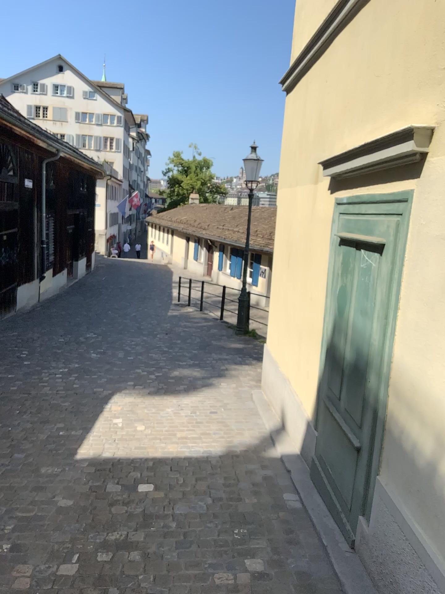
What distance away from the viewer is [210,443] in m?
4.25

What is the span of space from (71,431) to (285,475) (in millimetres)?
1924

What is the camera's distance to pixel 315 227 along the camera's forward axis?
3975mm

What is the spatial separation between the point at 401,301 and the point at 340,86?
1.93 m

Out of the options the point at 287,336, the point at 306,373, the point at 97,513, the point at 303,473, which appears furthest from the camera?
the point at 287,336

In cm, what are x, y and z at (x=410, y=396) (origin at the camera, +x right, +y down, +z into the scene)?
(78, 43, 209)

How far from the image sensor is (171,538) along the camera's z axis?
2.71 meters

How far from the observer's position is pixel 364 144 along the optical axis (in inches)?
107

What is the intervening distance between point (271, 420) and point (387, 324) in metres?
2.70

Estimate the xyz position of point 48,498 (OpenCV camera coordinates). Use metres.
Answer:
(-1.11, 1.29, 3.16)

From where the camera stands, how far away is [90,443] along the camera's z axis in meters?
4.14

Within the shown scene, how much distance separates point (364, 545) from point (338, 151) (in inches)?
91.9

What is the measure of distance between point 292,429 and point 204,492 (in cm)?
116

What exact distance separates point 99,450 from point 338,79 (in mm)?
3358

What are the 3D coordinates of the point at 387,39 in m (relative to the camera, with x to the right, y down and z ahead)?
(0.85, -1.32, 2.58)

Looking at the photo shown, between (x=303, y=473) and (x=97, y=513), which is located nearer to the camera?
(x=97, y=513)

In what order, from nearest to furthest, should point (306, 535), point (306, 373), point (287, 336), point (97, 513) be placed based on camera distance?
point (306, 535), point (97, 513), point (306, 373), point (287, 336)

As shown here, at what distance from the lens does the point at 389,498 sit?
2217 mm

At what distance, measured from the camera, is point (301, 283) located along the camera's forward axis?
14.3 ft

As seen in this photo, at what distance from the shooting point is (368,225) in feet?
8.75

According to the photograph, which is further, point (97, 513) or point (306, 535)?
point (97, 513)

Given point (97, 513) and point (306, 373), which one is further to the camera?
point (306, 373)

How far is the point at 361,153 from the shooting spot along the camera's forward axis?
9.04 feet
